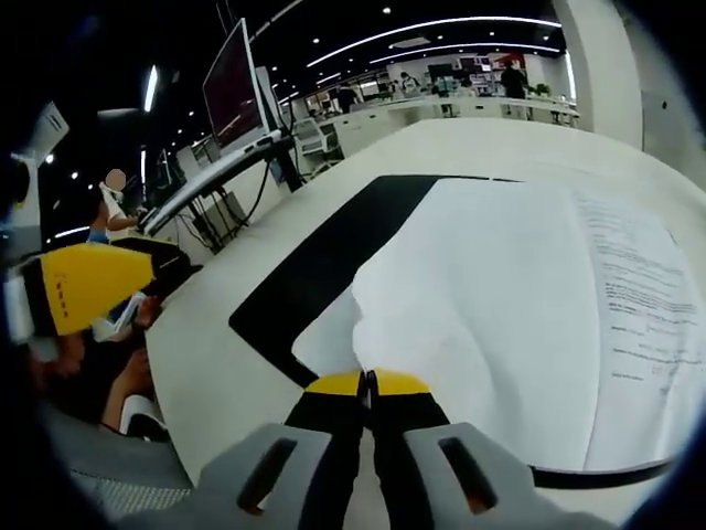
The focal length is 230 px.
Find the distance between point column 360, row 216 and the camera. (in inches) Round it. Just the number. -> 11
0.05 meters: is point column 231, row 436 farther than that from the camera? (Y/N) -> Y.
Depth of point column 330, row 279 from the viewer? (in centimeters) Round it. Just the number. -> 20
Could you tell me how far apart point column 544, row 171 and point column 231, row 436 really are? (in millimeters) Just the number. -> 481
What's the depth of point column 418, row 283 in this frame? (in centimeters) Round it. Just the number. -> 17
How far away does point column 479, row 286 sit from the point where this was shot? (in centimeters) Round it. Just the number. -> 15
